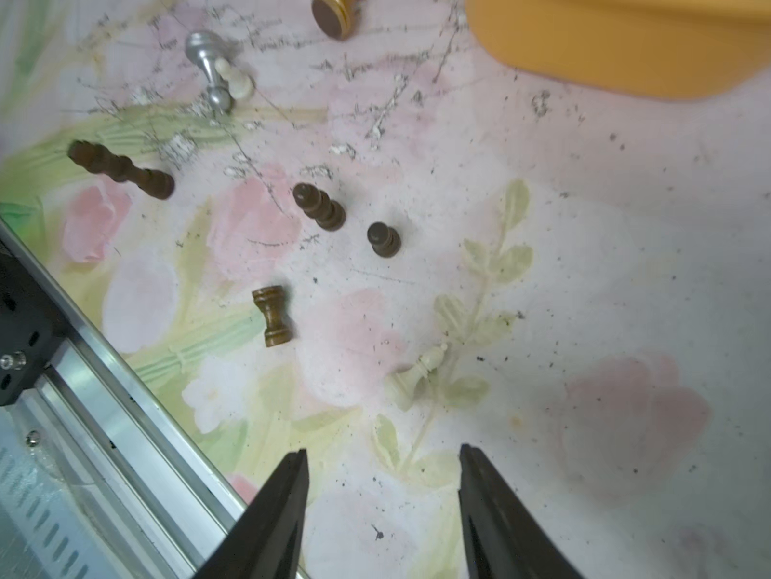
lateral correction for the small white pawn located at (240, 83): Left.
TCP to the small white pawn located at (240, 83) along tool axis: 17 centimeters.
